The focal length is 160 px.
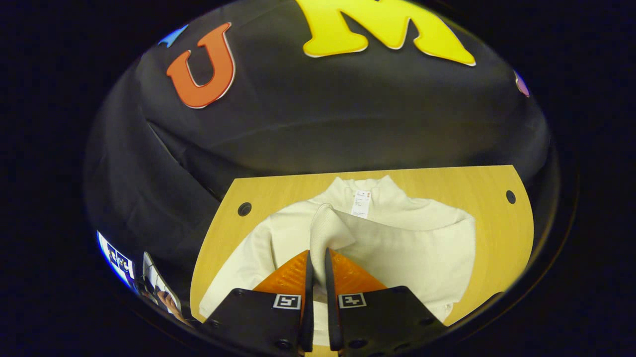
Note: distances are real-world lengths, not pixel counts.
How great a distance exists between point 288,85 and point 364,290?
399 millimetres

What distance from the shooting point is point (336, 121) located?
0.357 metres

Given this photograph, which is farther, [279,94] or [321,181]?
[321,181]

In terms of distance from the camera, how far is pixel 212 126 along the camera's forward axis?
407 millimetres

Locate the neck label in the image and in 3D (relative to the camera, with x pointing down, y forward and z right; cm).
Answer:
(360, 202), at (5.5, 37.8, 10.2)

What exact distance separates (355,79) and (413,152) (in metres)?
0.276

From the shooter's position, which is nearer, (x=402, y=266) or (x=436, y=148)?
(x=402, y=266)

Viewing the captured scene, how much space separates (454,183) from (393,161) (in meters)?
0.216

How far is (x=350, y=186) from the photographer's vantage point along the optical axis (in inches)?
16.75

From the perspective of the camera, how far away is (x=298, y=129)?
393mm

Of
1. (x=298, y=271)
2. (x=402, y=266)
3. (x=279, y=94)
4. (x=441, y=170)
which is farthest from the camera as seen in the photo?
(x=441, y=170)

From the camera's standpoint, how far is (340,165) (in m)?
0.482

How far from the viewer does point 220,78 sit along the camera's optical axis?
263 millimetres

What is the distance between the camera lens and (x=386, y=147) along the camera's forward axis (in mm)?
397

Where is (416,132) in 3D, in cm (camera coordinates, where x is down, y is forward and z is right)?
(-14.8, 33.3, 24.9)

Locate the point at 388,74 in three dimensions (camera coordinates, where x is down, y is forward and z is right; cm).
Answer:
(-25.4, 22.9, 14.1)

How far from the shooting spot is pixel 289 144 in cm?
44.1

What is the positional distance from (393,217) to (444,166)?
293mm
